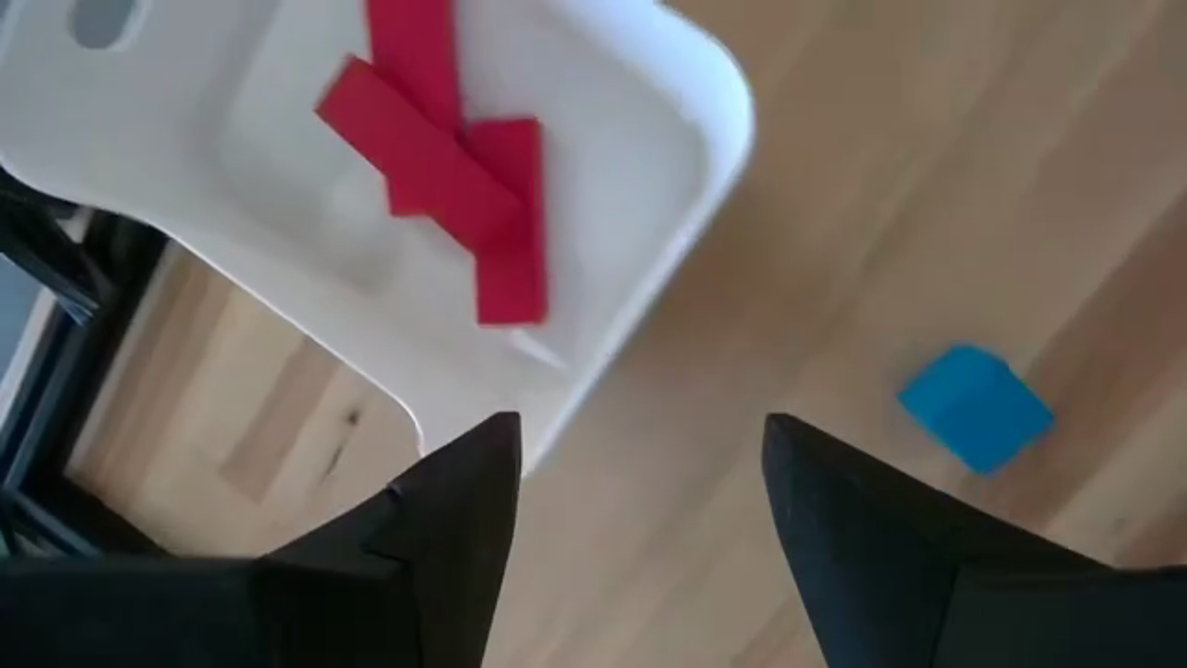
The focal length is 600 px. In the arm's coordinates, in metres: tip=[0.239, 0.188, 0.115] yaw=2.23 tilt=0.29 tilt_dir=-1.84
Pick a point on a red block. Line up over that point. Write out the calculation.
Red block: pixel (418, 156)
Going straight down, the gripper lands at: (682, 348)
Gap right in the image: about -0.090 m
Gap up in the image: about 0.071 m
Image right, in the arm's axes = (cos(yaw), sin(yaw)) = (cos(2.23), sin(2.23)) = (-0.612, 0.790)
Image up, in the arm's axes = (-sin(yaw), cos(yaw)) = (-0.790, -0.612)
Move = gap right * image right + gap up * image up = -0.090 * (-0.612, 0.790) + 0.071 * (-0.790, -0.612) = (-0.001, -0.115) m
Goal = tip + move = (0.239, 0.188) + (-0.001, -0.115) = (0.238, 0.073) m
Distance to move = sqrt((-0.001)^2 + (-0.115)^2) = 0.115 m
Already lined up (within 0.02 m)? 0.115 >= 0.02, so no
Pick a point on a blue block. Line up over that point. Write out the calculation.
Blue block: pixel (967, 398)
Going straight down, the gripper lands at: (682, 348)
Gap right in the image: about 0.094 m
Gap up in the image: about -0.011 m
Image right, in the arm's axes = (cos(yaw), sin(yaw)) = (cos(2.23), sin(2.23)) = (-0.612, 0.790)
Image up, in the arm's axes = (-sin(yaw), cos(yaw)) = (-0.790, -0.612)
Move = gap right * image right + gap up * image up = 0.094 * (-0.612, 0.790) + (-0.011) * (-0.790, -0.612) = (-0.049, 0.081) m
Goal = tip + move = (0.239, 0.188) + (-0.049, 0.081) = (0.190, 0.269) m
Distance to move = sqrt((-0.049)^2 + 0.081^2) = 0.095 m
Already lined up (within 0.02 m)? 0.095 >= 0.02, so no
